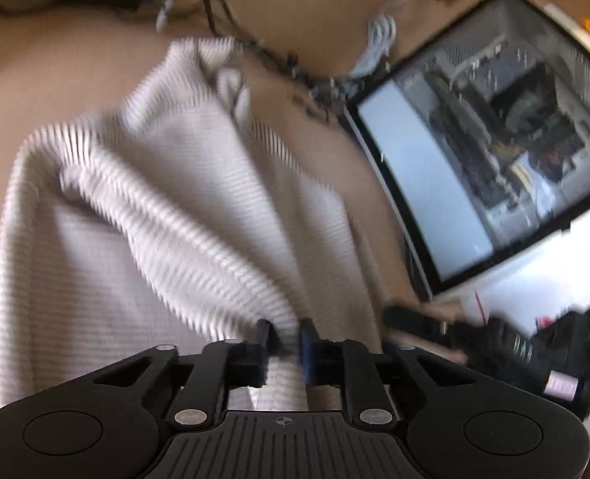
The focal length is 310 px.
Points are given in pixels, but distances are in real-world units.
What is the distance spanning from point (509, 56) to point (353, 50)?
283 millimetres

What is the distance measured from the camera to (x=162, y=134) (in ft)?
0.587

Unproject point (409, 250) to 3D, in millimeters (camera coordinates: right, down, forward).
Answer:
(172, 16, 448)

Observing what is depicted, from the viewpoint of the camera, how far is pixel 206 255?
0.139 metres

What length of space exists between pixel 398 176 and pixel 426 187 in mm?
52

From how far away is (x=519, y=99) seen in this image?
0.330 meters

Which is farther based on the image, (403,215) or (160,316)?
(403,215)

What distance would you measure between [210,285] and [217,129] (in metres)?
0.111

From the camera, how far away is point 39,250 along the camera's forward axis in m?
0.111

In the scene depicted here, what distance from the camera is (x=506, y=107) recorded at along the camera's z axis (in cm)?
34.6

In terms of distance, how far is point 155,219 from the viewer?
0.450 feet

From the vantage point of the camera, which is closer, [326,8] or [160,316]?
[160,316]

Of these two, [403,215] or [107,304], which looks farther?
[403,215]

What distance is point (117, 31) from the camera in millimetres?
243

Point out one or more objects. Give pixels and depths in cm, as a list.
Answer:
- striped shirt (163, 224): 13.8 cm

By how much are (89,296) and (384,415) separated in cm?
13.2

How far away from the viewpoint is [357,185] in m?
0.427

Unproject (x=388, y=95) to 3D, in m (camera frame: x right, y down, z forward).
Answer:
(0.166, -0.255, 0.492)
